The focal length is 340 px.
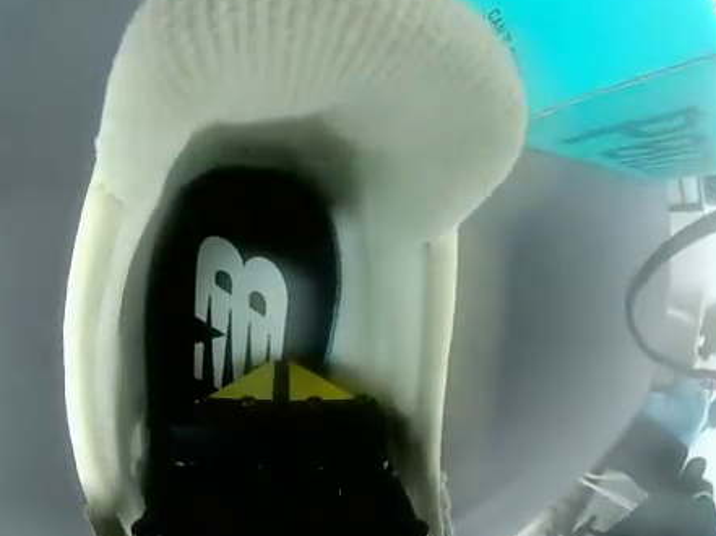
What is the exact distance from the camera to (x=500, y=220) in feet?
0.625

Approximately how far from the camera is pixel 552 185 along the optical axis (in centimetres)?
21.7

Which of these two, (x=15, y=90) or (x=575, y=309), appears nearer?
(x=15, y=90)

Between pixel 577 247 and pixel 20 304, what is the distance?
348 millimetres

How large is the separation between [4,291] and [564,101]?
0.261 meters

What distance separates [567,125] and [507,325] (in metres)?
0.122

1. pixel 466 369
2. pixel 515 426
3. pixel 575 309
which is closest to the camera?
pixel 466 369

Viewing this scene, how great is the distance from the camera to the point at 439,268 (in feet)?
0.302

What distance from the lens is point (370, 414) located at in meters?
0.082

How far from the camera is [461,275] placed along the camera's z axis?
178mm

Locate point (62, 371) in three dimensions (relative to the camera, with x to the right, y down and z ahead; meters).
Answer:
(-0.117, 0.047, 0.097)

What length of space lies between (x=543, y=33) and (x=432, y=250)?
13.3 cm

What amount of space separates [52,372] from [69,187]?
7.9 cm

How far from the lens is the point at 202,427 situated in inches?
2.65

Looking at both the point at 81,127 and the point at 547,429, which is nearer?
the point at 81,127

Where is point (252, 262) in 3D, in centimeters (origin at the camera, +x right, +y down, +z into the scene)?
(-3.3, -0.2, 10.3)

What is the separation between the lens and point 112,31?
0.094 meters

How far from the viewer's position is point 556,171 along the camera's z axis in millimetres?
220

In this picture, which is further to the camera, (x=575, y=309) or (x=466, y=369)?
(x=575, y=309)

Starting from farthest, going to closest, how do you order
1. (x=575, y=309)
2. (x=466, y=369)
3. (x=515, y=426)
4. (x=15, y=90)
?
1. (x=575, y=309)
2. (x=515, y=426)
3. (x=466, y=369)
4. (x=15, y=90)

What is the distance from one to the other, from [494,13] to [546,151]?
0.105 m

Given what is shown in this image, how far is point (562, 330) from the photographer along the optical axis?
0.768 ft

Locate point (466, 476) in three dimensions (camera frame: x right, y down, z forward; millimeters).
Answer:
(84, 146, 202)
